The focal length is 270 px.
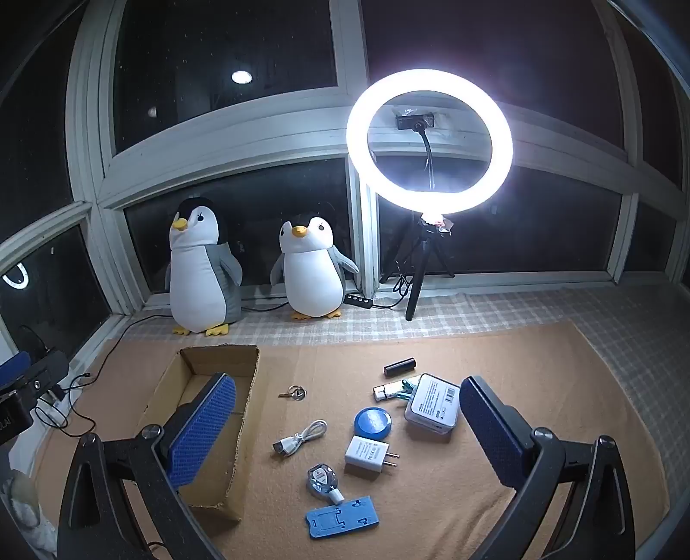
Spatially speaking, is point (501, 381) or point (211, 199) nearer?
point (501, 381)

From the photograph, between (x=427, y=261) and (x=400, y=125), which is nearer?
(x=400, y=125)

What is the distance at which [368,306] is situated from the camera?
0.584 m

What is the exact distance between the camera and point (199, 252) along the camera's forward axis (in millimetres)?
484

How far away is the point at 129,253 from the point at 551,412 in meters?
1.047

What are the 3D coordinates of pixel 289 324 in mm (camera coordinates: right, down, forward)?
(-120, 55, 554)

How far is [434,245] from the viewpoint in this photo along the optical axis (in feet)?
1.647

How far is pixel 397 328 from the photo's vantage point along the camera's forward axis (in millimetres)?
514

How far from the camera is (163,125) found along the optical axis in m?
0.403

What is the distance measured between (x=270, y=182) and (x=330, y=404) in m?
0.462

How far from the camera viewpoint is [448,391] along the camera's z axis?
33.4 centimetres

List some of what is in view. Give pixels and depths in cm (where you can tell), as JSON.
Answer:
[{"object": "lit ring light", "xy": [429, 142]}, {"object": "box", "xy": [242, 452], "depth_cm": 25.6}, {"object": "small clear tape dispenser", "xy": [321, 480]}, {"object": "white cable", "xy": [300, 439]}, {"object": "black cylinder", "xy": [400, 367], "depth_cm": 40.9}, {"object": "blue phone stand", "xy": [342, 522], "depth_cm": 21.6}]

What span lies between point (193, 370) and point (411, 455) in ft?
1.291

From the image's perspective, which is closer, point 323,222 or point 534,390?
point 534,390

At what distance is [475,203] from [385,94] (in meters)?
0.234

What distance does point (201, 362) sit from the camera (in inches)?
16.29

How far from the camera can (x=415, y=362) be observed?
414 mm

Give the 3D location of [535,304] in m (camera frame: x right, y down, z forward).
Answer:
(0.465, 0.015, 0.535)
